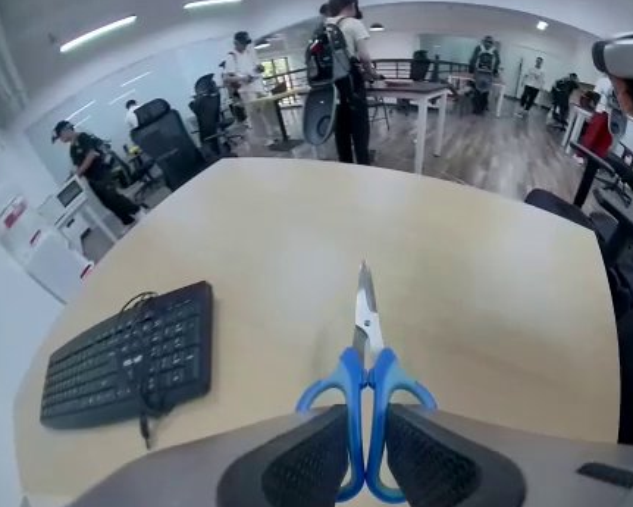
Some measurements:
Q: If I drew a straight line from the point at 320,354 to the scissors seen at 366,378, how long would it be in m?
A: 0.095 meters.
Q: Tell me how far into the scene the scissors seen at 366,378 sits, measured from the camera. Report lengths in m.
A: 0.102 meters.
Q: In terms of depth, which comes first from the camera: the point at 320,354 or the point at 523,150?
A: The point at 320,354.
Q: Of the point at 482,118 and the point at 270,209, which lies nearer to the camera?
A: The point at 270,209.
